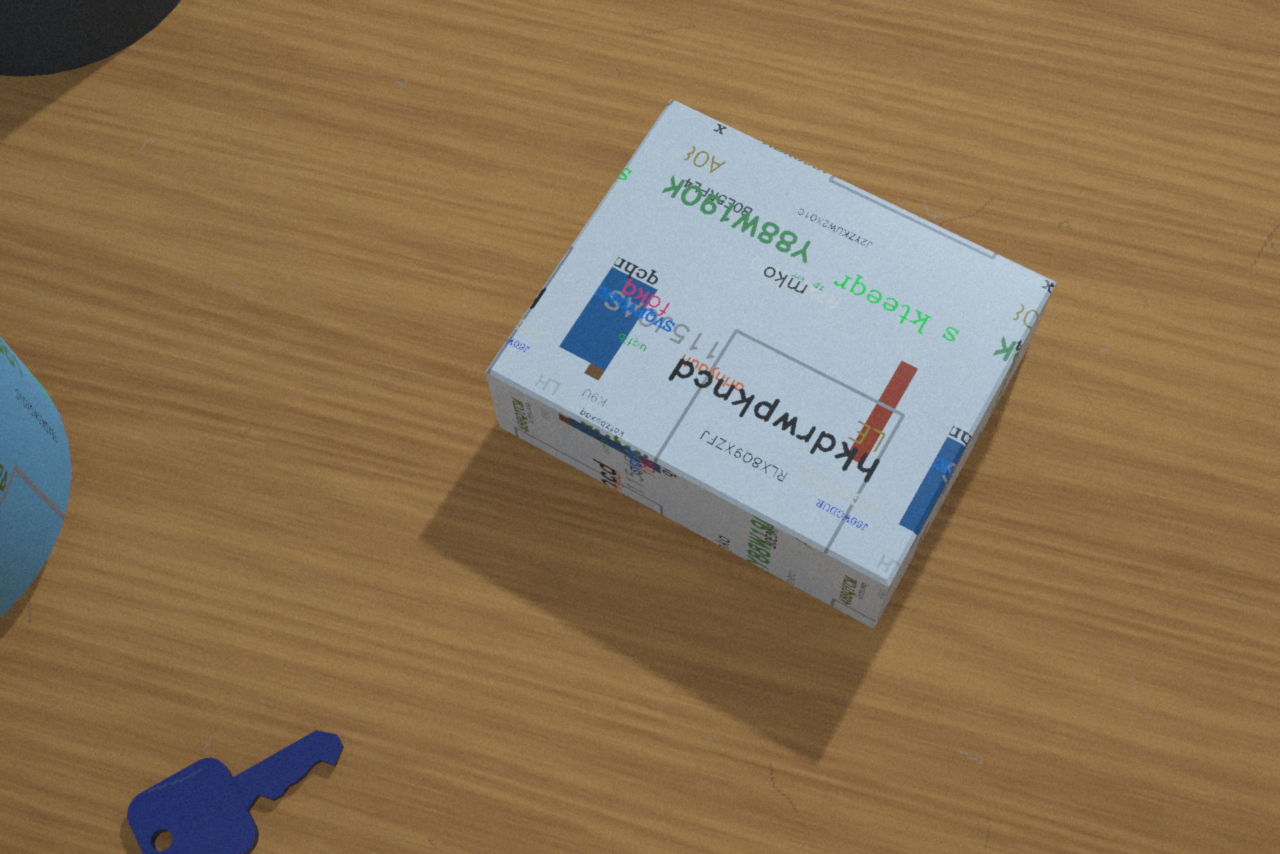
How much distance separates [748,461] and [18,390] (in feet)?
0.445

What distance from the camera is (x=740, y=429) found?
309mm

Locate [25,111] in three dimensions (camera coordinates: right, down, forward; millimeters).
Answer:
(-138, -71, 375)

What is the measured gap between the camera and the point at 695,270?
0.323m

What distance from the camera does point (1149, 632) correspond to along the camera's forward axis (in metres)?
0.321

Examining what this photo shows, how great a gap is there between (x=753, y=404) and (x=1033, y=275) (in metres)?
0.060

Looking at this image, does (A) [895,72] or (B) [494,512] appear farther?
(A) [895,72]

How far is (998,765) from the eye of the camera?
1.021ft

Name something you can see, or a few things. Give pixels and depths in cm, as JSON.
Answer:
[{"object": "key", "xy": [222, 799], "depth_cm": 31.0}]

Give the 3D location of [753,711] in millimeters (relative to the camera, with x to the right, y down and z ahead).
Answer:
(21, 54, 317)

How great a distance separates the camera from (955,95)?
0.370 metres

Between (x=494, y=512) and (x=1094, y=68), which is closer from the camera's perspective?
(x=494, y=512)

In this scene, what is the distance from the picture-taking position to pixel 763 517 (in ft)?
0.994

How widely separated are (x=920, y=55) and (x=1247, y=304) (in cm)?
9.0

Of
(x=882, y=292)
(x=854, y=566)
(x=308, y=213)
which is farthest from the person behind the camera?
(x=308, y=213)

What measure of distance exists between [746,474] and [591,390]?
0.033 metres

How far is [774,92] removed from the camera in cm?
37.1

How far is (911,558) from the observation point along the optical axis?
324 millimetres
